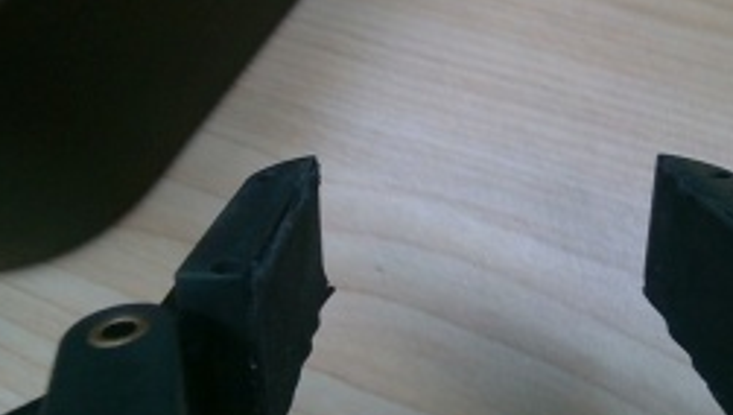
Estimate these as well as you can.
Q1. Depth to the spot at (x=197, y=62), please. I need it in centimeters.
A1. 15.5 cm

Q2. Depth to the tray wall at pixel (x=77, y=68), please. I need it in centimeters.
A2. 12.6 cm

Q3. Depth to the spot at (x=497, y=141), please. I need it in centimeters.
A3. 15.4 cm

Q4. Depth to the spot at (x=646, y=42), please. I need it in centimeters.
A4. 16.1 cm

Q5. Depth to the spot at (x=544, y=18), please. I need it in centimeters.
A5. 16.9 cm

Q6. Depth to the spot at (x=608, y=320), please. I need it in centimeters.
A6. 13.1 cm

